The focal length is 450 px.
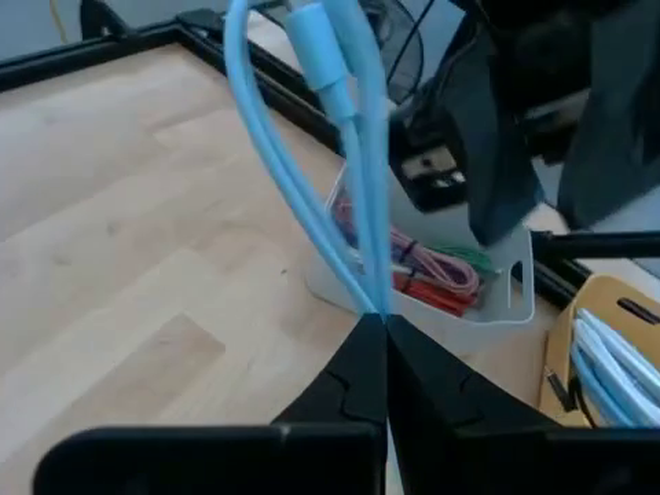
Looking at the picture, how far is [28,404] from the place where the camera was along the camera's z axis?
288 mm

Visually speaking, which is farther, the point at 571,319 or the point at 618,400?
the point at 571,319

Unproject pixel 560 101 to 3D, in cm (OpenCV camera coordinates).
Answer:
(9.3, -5.9, 17.7)

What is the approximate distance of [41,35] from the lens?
1.921 m

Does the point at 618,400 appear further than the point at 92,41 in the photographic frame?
No

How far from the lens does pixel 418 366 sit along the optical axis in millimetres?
77

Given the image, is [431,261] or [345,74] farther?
[431,261]

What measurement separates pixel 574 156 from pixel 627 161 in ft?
0.068

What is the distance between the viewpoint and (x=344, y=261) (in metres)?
0.109

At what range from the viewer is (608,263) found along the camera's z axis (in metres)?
0.581

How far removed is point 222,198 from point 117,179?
0.098 meters

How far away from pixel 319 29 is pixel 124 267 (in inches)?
12.82

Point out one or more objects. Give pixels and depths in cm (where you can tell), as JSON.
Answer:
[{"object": "light-blue USB cable", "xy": [286, 180]}, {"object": "pale connector", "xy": [325, 62], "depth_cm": 10.2}, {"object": "blue cable", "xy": [367, 292]}]

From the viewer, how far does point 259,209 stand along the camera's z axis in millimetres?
460

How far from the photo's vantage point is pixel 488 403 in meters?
0.063

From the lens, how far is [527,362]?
0.439 metres

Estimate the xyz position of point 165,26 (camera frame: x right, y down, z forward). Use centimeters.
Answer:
(-21.5, -28.9, 58.6)

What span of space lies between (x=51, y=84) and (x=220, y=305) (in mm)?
322
